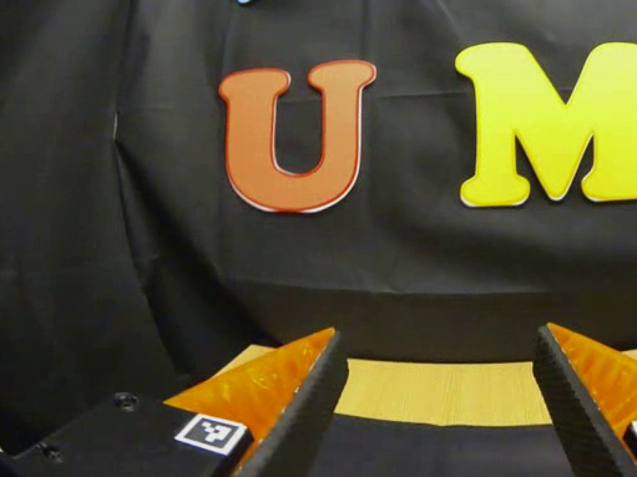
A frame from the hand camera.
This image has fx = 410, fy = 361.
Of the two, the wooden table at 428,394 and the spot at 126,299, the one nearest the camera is the wooden table at 428,394.
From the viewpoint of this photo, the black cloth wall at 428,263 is 64 cm away.
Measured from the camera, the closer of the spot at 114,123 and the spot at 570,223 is the spot at 570,223.
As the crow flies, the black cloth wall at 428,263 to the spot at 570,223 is 24 cm.
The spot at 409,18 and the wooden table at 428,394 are 73 cm apart.
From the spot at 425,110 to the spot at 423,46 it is 13 cm.
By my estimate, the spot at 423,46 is 57 cm from the camera.
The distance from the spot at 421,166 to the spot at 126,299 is 72 cm.
